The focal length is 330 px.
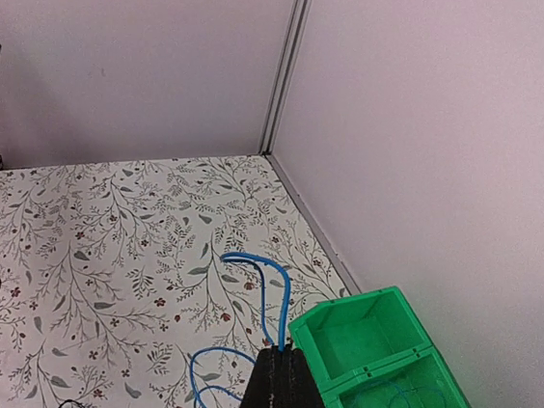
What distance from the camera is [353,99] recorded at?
0.58 m

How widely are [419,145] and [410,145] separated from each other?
0.67 inches

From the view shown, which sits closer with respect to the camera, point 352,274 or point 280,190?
point 352,274

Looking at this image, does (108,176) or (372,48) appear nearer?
(372,48)

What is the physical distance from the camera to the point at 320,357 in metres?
0.42

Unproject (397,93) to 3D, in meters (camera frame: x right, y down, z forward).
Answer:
(0.198, -0.174, 0.473)

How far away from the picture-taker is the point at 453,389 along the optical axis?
0.36 m

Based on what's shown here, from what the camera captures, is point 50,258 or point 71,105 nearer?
point 50,258

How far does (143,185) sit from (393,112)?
52.0cm

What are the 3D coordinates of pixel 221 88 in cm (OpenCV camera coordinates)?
(-12.5, -28.3, 76.6)

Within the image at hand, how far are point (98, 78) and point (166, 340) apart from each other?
1.868ft

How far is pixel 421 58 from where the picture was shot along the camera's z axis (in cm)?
41.7

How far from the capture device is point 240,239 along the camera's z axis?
622mm

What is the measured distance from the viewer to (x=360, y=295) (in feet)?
1.55

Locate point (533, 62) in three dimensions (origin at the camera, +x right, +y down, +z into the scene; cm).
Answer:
(29.4, -15.7, 26.3)

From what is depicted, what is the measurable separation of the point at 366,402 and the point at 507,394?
0.20 metres

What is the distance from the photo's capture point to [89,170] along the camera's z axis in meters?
0.67

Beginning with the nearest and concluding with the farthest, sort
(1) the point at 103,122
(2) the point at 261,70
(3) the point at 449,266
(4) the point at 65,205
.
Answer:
(3) the point at 449,266
(4) the point at 65,205
(1) the point at 103,122
(2) the point at 261,70

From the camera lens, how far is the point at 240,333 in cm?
47.0

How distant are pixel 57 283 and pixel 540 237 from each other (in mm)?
677

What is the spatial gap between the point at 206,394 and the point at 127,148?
622 millimetres

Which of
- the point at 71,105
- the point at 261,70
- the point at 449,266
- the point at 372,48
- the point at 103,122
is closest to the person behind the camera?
the point at 449,266

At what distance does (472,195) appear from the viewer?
372mm
